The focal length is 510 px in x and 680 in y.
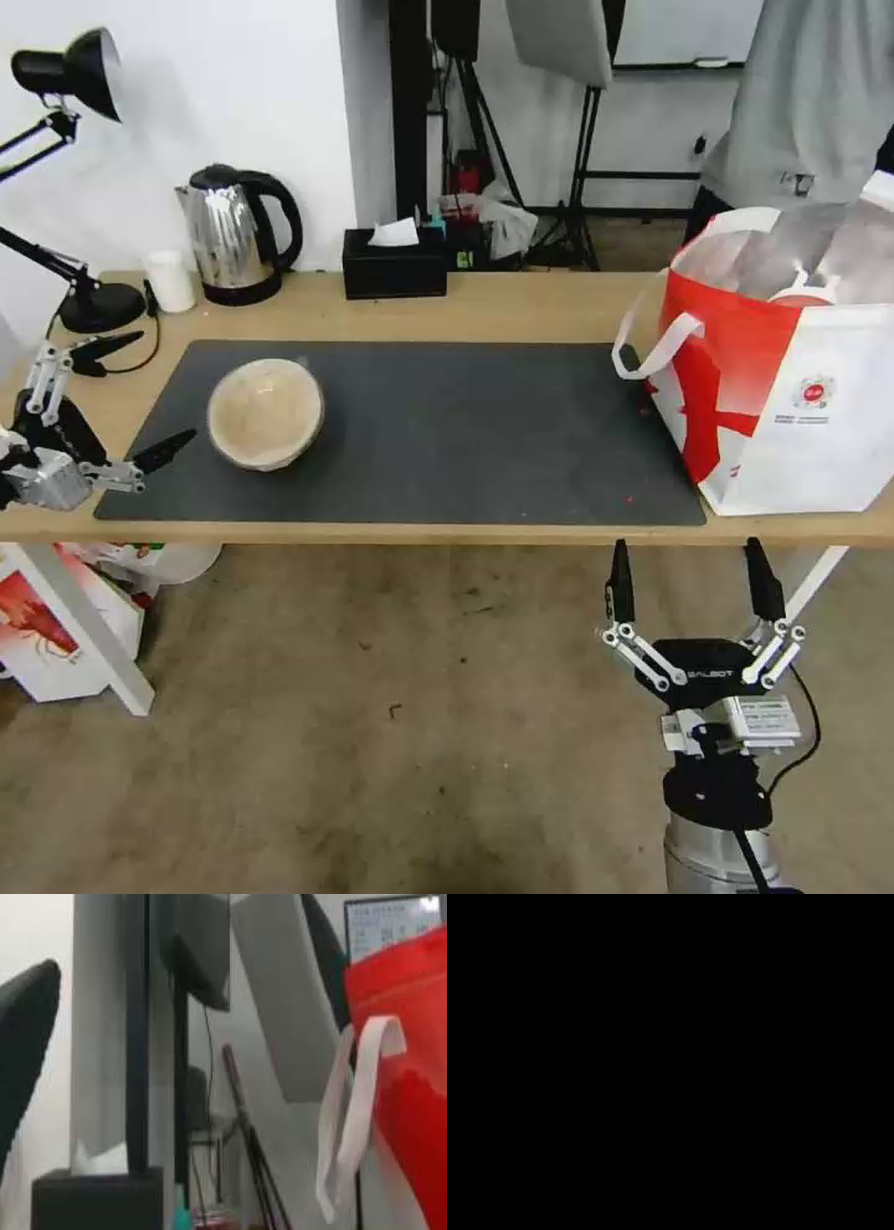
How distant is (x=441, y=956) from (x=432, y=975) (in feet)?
0.034

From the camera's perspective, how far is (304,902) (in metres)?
1.816

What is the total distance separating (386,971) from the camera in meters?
0.343

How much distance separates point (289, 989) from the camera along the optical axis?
190.8 cm

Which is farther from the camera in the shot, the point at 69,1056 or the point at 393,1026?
the point at 69,1056

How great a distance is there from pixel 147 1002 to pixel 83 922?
188mm

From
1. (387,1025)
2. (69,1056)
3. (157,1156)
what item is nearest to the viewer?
(387,1025)

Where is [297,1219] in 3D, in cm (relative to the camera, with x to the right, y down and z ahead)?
(42.9, 66.3, 300.9)

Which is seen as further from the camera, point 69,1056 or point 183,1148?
point 183,1148

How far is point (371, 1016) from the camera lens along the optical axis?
0.355m

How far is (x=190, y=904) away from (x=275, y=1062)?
4.006 feet

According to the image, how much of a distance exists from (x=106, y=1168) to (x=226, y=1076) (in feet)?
6.961

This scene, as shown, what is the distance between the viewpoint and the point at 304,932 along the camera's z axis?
174.7 cm

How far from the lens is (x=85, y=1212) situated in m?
0.844

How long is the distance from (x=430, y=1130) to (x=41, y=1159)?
80.4cm

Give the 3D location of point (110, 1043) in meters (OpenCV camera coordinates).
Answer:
(-0.254, -0.033, 1.164)

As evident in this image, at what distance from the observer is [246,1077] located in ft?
10.071

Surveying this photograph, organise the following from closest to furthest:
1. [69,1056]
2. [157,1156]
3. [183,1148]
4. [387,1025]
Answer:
[387,1025]
[69,1056]
[157,1156]
[183,1148]

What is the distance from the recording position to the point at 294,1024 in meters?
1.951

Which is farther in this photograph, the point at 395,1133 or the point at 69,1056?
the point at 69,1056

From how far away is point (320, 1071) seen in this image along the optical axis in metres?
1.924

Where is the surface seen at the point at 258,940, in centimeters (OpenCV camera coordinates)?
(14.1, -35.6, 198.1)

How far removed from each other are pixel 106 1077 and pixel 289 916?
0.903 meters
